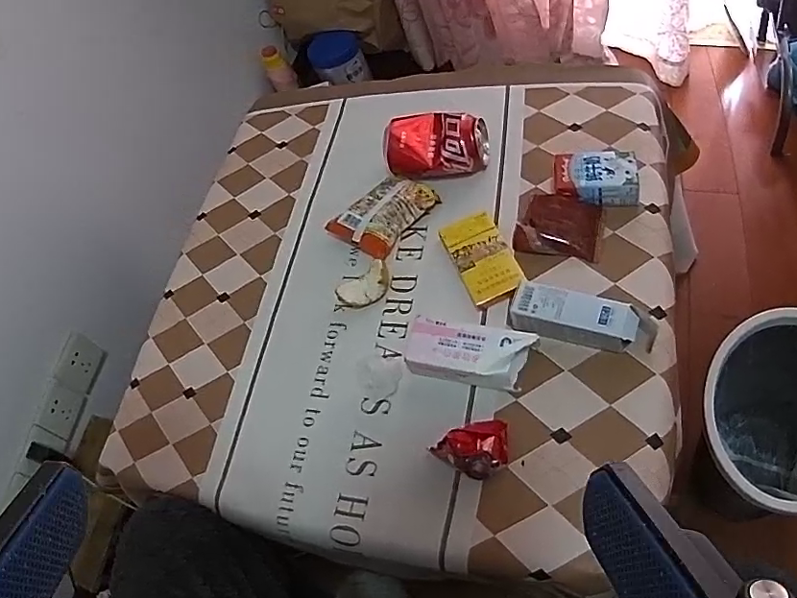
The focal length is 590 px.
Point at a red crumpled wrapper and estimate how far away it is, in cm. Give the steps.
Location: (472, 447)
Opposite edges: (431, 452), (509, 447)
Size in the image = sqrt((509 - 431)^2 + (452 - 447)^2) = 78 px
Physical size ≈ 6.6 cm
Distance from the camera = focal length * physical size / size in the image = 590 * 6.6 / 78 = 49.9 cm
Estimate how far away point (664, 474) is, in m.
0.42
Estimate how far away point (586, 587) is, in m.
0.40
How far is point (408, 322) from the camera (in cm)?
58.0
